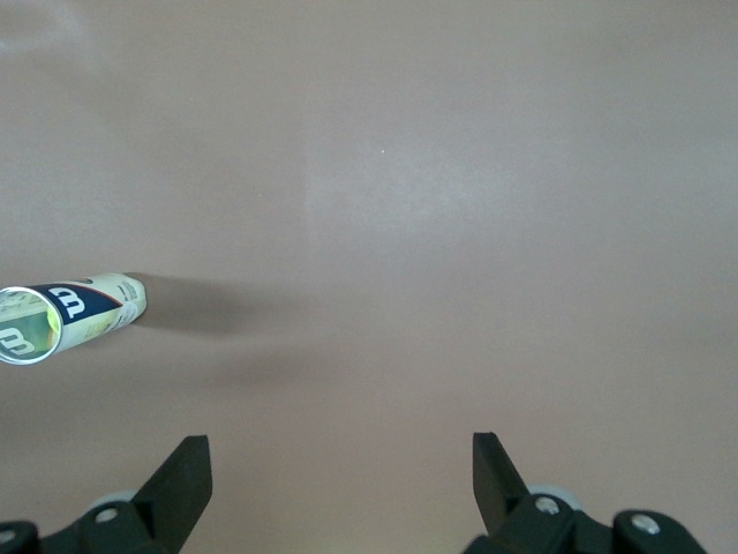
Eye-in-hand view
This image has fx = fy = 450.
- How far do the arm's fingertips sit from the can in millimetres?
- About 444 mm.
